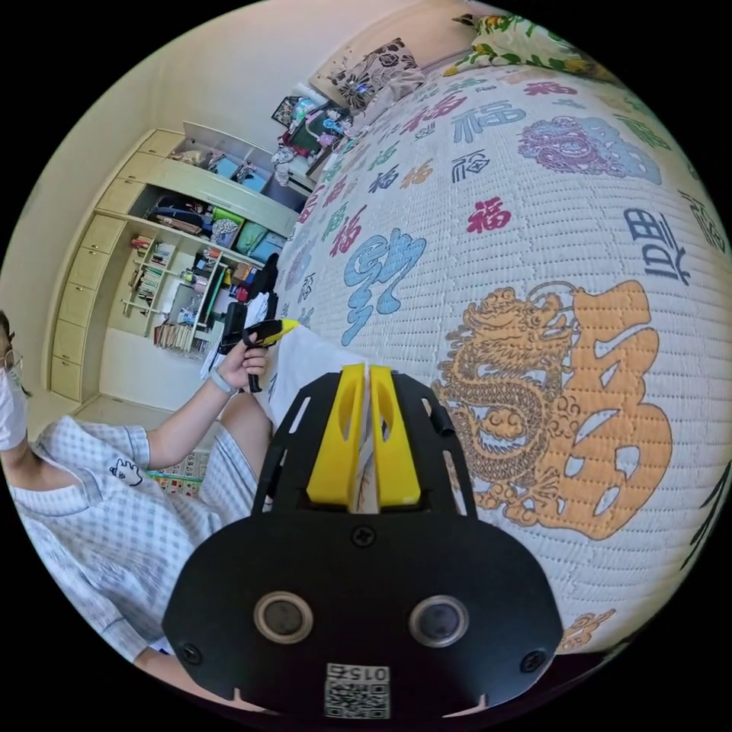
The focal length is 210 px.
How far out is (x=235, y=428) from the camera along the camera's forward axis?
0.449 meters

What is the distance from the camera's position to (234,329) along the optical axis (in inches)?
15.60

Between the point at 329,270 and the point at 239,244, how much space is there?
7.147 ft

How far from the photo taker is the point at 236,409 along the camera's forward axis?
49.2 centimetres

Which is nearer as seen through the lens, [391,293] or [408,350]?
[408,350]

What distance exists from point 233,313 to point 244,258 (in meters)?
1.925

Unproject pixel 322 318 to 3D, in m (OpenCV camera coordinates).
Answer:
(-0.071, -0.082, 0.325)

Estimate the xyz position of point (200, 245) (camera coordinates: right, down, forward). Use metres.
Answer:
(-1.649, -1.231, 1.506)

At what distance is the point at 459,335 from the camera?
0.489 ft

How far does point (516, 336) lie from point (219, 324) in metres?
2.307

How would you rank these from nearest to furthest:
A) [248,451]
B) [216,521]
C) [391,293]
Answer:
[391,293], [216,521], [248,451]

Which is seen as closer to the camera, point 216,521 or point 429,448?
point 429,448

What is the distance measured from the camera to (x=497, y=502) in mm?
101

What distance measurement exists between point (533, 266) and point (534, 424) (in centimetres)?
10.6

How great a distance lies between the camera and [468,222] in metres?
0.157

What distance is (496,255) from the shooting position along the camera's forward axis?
13.5cm

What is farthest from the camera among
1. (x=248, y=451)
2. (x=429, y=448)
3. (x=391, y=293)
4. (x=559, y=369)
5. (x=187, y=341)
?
(x=187, y=341)

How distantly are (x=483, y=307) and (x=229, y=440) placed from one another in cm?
53.5

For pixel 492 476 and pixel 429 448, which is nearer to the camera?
pixel 429 448

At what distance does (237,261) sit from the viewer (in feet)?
5.732

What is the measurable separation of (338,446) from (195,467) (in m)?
1.930

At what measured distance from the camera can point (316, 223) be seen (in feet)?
1.712

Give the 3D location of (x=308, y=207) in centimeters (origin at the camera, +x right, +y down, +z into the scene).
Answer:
(-23.1, -63.7, 67.6)
